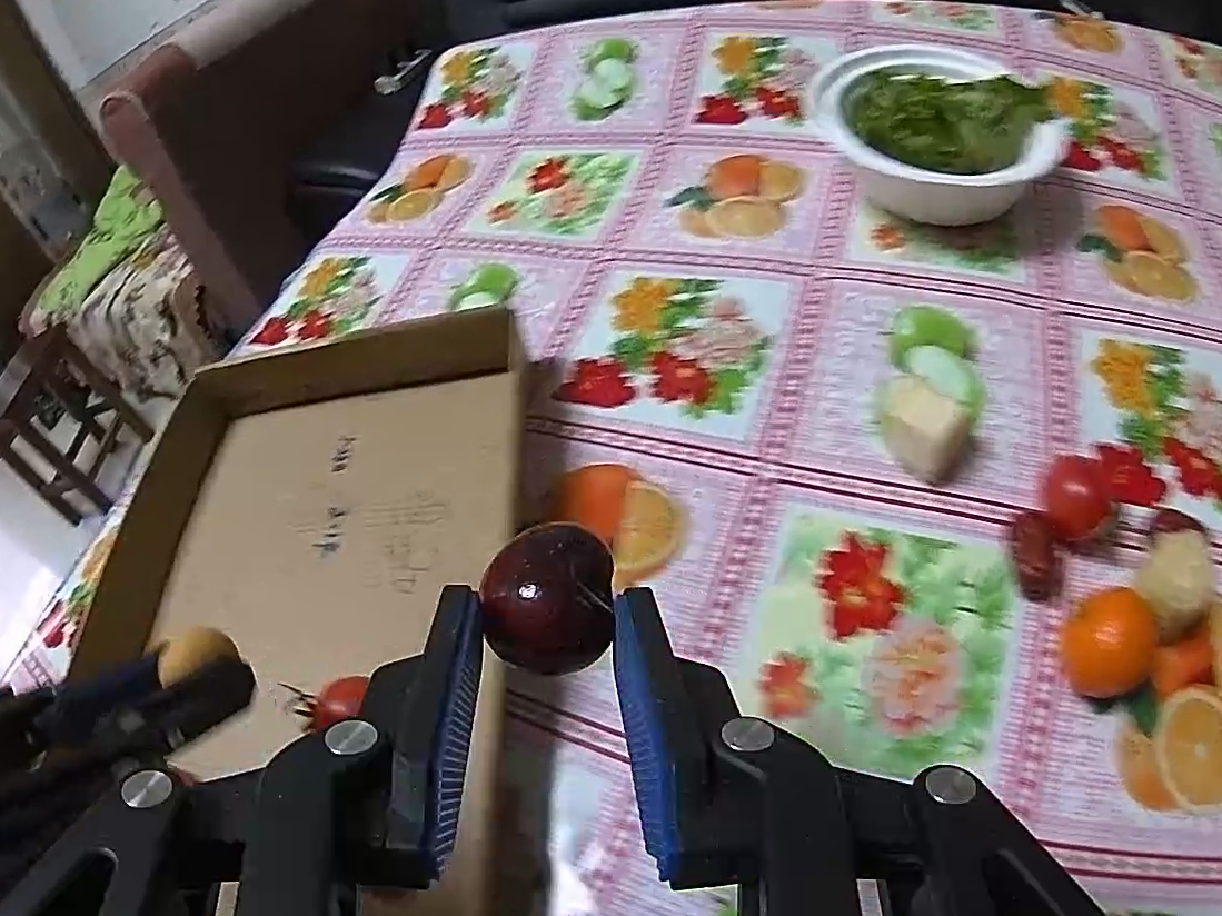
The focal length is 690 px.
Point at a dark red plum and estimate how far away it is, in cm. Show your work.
Position in the image: (547, 603)
Endpoints: (544, 675), (547, 522)
Apparent size = sqrt((547 - 544)^2 + (675 - 522)^2) = 153 px
Actual size: about 3.0 cm
Depth = focal length * actual size / apparent size = 690 * 3.0 / 153 = 13.5 cm
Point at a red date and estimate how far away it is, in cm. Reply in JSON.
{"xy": [1039, 558], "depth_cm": 18.5}
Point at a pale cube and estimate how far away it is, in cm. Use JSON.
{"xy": [925, 434], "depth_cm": 22.1}
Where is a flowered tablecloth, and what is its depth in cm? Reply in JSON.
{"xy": [881, 645], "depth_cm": 20.5}
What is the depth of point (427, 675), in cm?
9.3
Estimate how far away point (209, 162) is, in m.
1.192
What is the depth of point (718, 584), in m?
0.240
